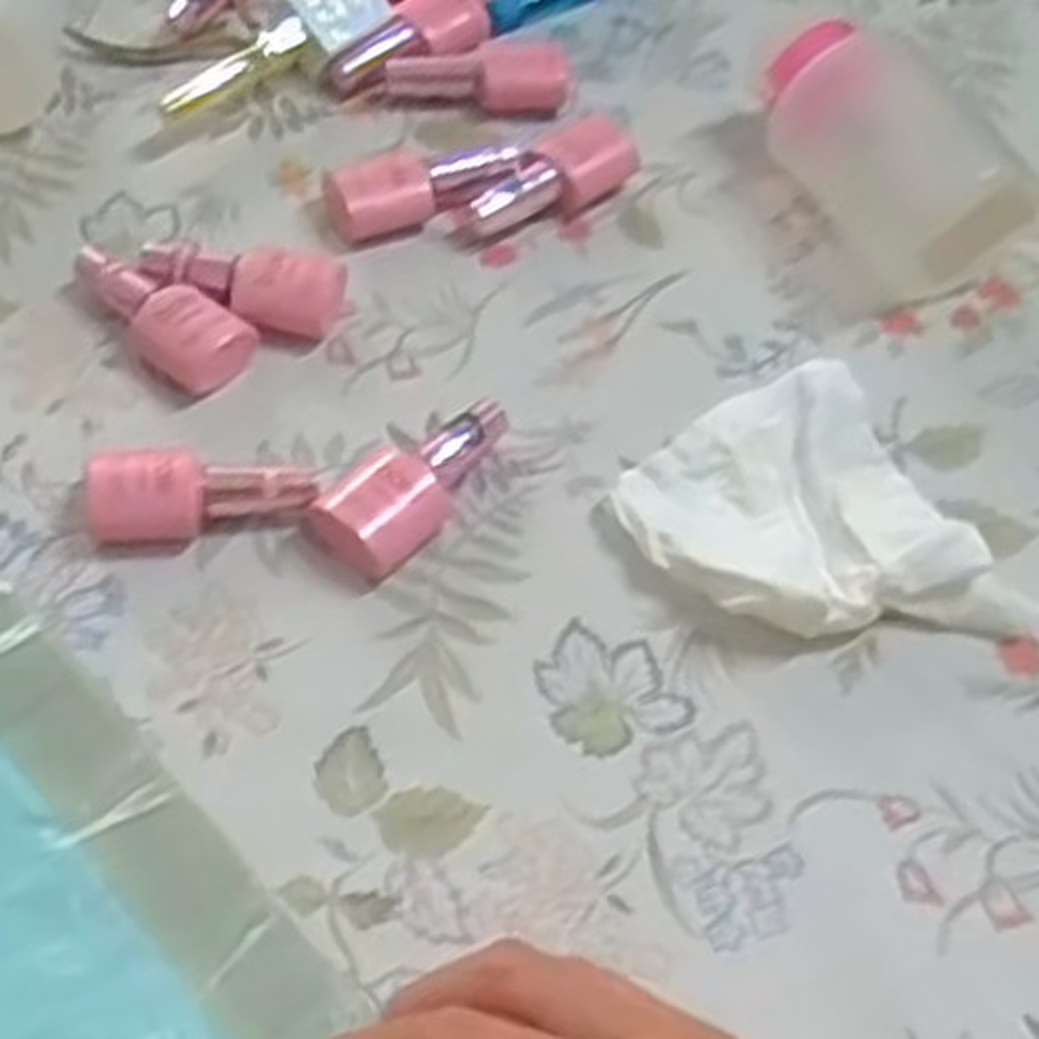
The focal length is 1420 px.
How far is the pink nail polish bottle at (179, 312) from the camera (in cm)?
48.4
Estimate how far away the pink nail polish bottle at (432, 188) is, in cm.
52.5
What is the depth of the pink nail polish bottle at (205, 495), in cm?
43.7
